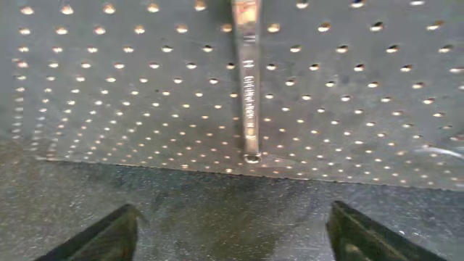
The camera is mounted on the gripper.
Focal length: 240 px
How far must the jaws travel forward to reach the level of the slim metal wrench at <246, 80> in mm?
87 millimetres forward.

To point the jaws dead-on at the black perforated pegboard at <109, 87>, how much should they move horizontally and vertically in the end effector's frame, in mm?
It's 98 millimetres left and 24 millimetres up in the gripper's frame.

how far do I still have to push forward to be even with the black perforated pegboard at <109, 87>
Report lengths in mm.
101 millimetres from the fingertips.

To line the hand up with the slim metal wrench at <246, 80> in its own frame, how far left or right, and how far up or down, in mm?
In gripper coordinates, pointing the fingers straight at the slim metal wrench at <246, 80> calls for a shift of 7 millimetres right and 34 millimetres up.

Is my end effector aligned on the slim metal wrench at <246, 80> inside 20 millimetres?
No.

